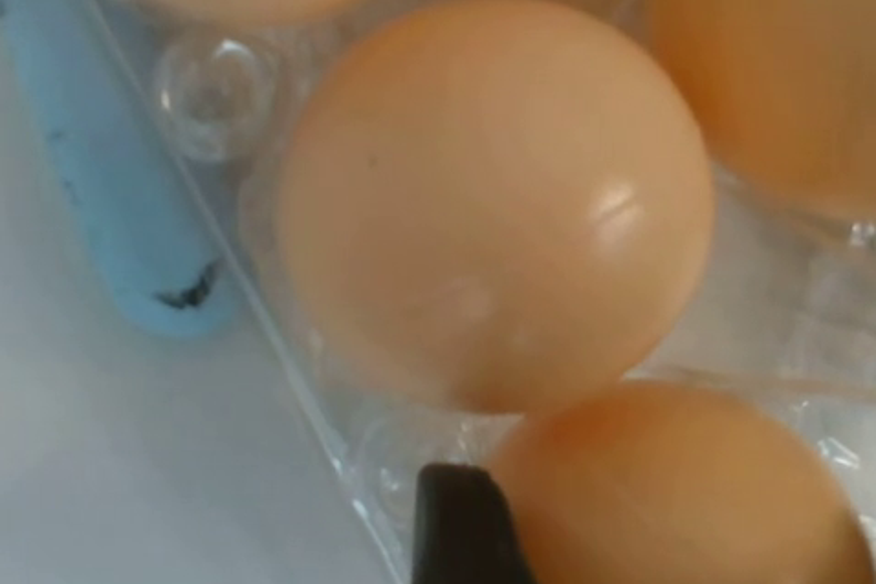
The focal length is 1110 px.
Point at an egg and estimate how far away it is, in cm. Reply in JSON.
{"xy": [495, 193], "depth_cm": 10.2}
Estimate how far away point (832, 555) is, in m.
0.112
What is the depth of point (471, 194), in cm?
10.2
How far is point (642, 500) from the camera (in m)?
0.113
